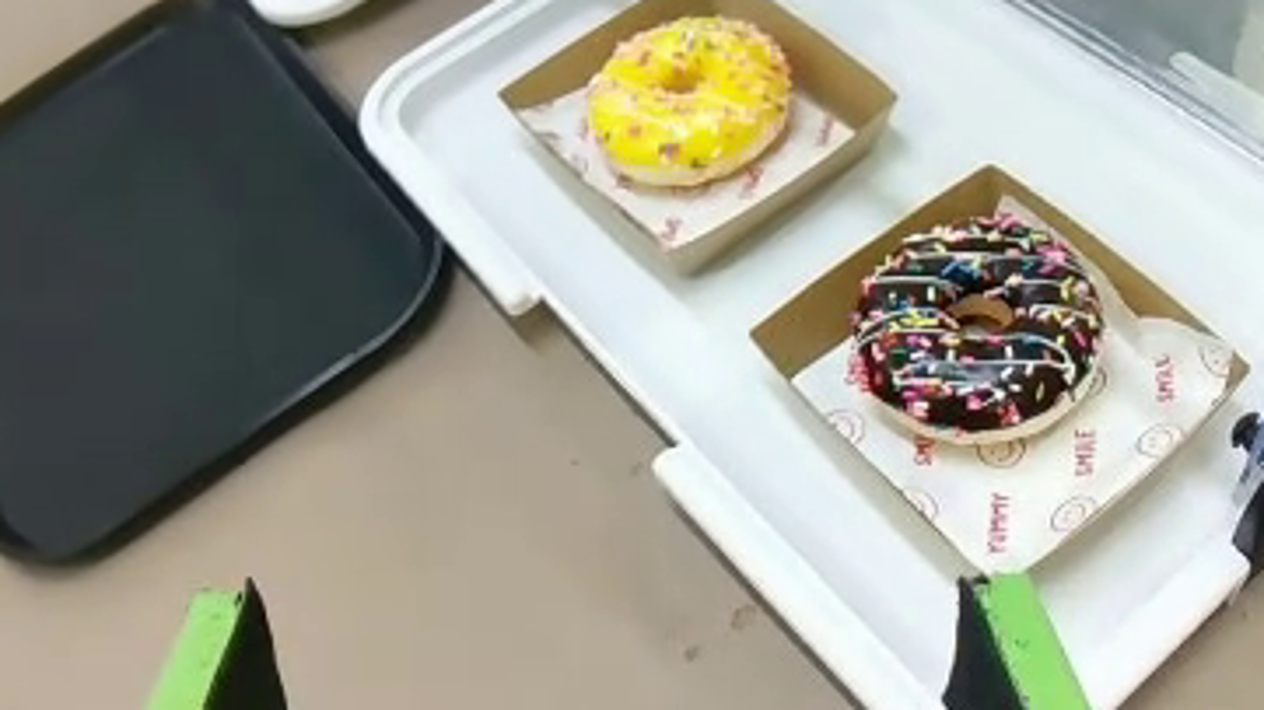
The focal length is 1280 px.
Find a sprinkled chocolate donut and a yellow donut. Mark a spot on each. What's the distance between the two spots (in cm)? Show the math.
Sprinkled chocolate donut: pixel (978, 323), depth ~ 46.6 cm
Yellow donut: pixel (688, 99), depth ~ 55.0 cm
Difference across the image ~ 14.1 cm
Depth difference = 55.0 - 46.6 = 8.4 cm
Total distance = sqrt(difference across the image**2 + depth difference**2) = sqrt(14.1**2 + 8.4**2) = 16.4 cm
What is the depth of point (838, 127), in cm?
56.1
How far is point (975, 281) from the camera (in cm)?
46.8
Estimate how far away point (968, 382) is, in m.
0.439
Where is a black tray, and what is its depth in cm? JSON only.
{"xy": [159, 253], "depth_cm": 62.7}
